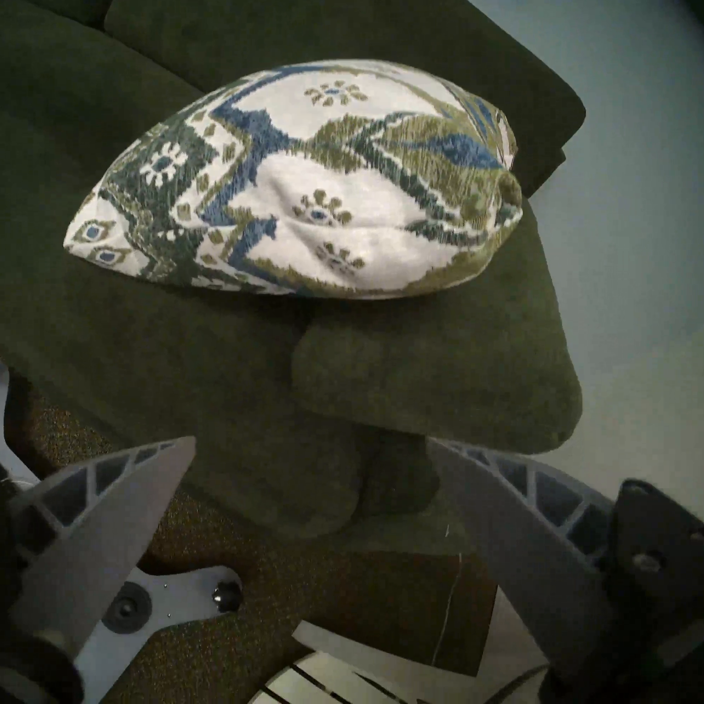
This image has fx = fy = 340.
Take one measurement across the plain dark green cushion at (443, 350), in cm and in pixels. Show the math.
True size ~ 28.5 cm
Endpoints: (295, 390), (560, 320)
Size in pixels = sqrt((560 - 295)**2 + (390 - 320)**2) = 274 px
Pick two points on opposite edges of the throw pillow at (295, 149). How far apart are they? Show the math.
True size ~ 17.5 cm
Endpoints: (290, 293), (299, 64)
Size in pixels = sqrt((299 - 290)**2 + (293 - 64)**2) = 229 px
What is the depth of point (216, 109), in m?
0.26
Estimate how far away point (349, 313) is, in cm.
36.8
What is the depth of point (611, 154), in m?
0.77
